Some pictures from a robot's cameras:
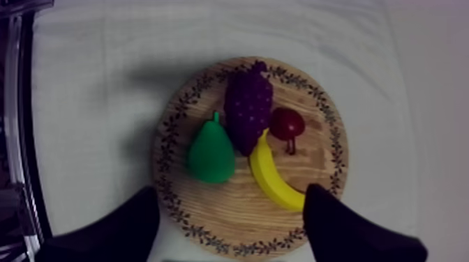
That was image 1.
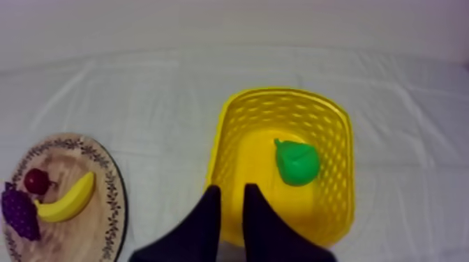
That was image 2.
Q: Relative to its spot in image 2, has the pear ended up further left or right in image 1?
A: left
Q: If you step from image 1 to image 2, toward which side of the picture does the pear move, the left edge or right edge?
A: right edge
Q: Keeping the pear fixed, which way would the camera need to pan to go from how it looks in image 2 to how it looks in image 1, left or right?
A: right
